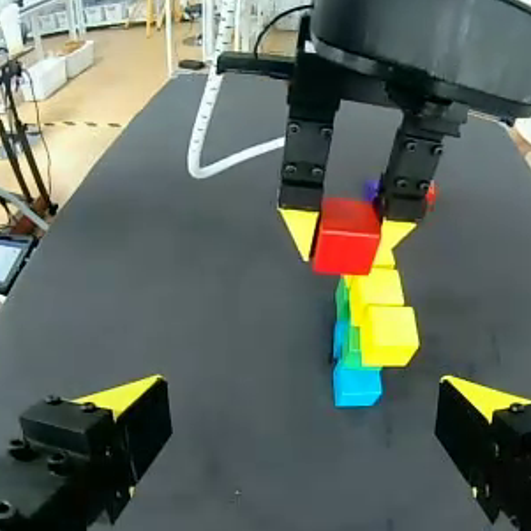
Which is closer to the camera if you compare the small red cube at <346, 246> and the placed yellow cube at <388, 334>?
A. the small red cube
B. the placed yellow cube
A
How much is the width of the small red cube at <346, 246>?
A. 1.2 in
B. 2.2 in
A
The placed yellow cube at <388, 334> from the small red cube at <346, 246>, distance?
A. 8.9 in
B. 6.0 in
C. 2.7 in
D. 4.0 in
C
